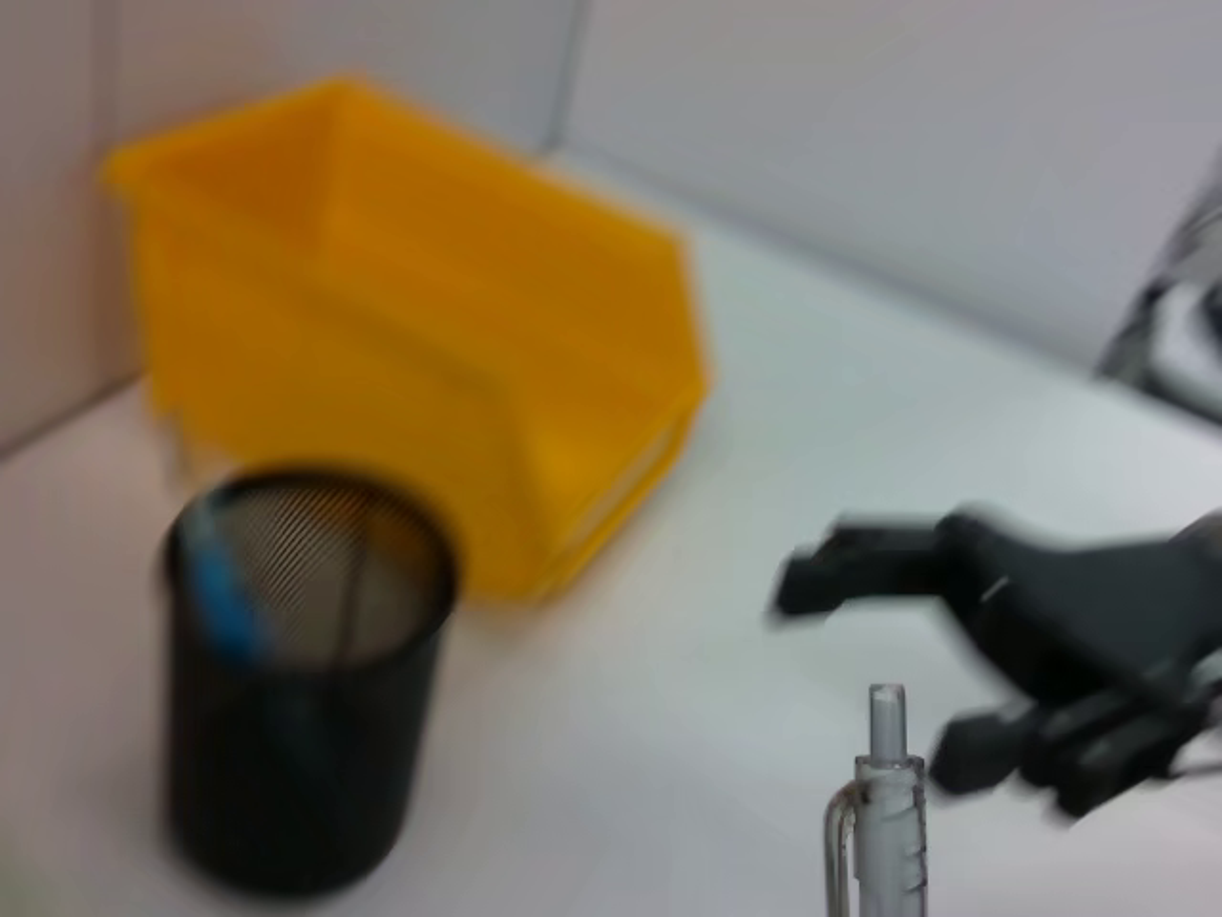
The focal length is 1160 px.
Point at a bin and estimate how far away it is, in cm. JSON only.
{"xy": [417, 388], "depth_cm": 40.8}
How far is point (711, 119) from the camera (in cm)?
76.4
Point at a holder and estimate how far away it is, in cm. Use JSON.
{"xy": [308, 702], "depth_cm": 30.0}
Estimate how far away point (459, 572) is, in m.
0.342
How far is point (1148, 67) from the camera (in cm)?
65.2
